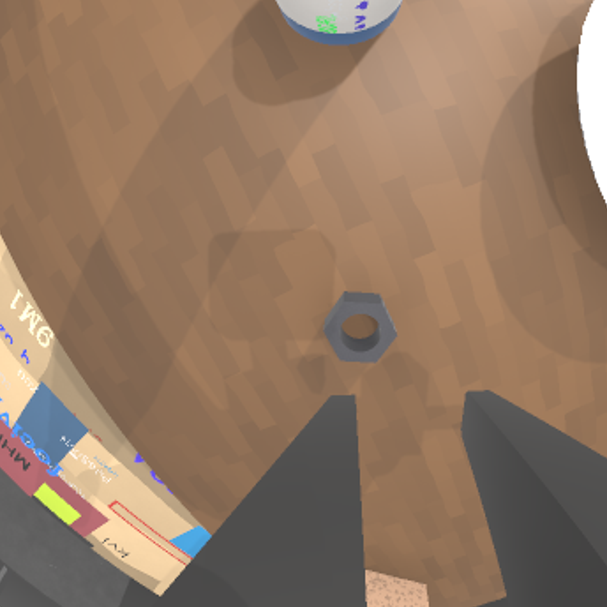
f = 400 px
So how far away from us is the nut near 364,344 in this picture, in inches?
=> approximately 6.5 in
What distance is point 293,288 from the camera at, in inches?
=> approximately 6.6 in
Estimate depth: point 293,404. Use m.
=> approximately 0.187 m
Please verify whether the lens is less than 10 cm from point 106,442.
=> no
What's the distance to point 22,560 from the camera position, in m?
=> approximately 0.864 m
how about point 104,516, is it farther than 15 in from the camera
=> no
